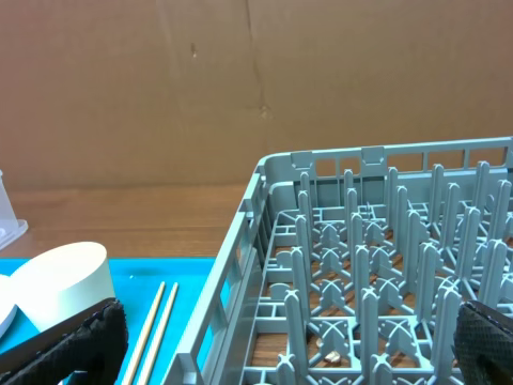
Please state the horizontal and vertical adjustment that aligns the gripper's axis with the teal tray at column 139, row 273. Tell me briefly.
Move 18.8 centimetres left and 19.9 centimetres down.
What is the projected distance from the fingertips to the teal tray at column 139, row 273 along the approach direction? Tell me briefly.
The teal tray at column 139, row 273: 27.4 centimetres.
